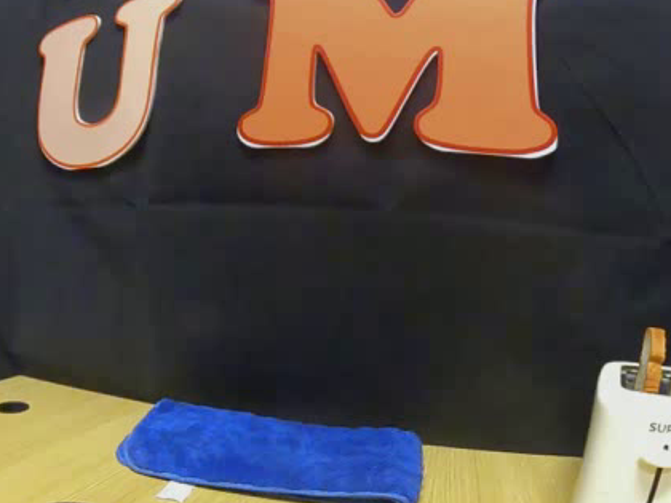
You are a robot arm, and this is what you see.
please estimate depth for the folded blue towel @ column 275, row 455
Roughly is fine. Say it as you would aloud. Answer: Twenty-one inches.
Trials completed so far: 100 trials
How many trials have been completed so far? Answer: A total of 100 trials have been completed so far.
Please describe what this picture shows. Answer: A folded blue towel and a white appliance resembling a toaster rest on a light wooden table, in front of a black backdrop bearing large orange letters.
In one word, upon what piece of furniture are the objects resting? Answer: Table
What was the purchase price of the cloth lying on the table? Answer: The photo cannot show that.
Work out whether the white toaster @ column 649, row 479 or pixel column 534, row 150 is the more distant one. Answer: Pixel column 534, row 150.
